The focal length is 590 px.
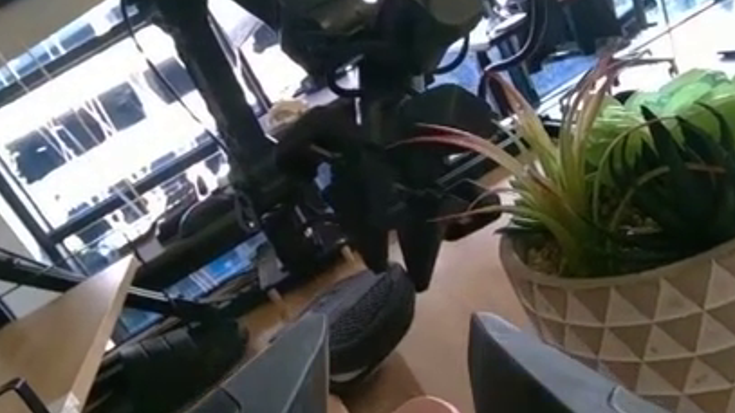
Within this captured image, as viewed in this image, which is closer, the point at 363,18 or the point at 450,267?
the point at 363,18

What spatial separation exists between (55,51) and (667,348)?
3770 mm

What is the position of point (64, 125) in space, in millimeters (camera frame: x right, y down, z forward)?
(-1780, -475, 3385)

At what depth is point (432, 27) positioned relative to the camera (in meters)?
0.461

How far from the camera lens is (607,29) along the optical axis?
3.122 metres

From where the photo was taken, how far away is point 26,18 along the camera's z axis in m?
3.275

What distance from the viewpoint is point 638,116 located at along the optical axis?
233mm

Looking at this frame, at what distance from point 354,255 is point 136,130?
3.082 meters

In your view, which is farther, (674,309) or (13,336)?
(13,336)

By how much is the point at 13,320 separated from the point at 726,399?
726 mm

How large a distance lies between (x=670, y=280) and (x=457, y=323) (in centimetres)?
27.7

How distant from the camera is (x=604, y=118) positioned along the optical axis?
0.241m

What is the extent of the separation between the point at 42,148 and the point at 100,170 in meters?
0.344

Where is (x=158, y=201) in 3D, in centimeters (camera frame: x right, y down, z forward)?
(-128.0, -3.1, 353.2)

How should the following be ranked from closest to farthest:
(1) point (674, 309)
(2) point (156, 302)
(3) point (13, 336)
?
(1) point (674, 309) < (3) point (13, 336) < (2) point (156, 302)

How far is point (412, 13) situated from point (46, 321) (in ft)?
1.431

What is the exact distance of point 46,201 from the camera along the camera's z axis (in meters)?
3.425

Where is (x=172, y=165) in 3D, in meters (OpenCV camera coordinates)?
(-1.182, -0.249, 3.517)

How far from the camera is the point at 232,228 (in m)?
1.045

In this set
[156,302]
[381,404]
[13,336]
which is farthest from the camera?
[156,302]

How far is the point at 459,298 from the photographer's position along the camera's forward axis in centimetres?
50.6

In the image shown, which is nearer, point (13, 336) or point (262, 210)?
point (13, 336)

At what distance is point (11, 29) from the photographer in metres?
3.268
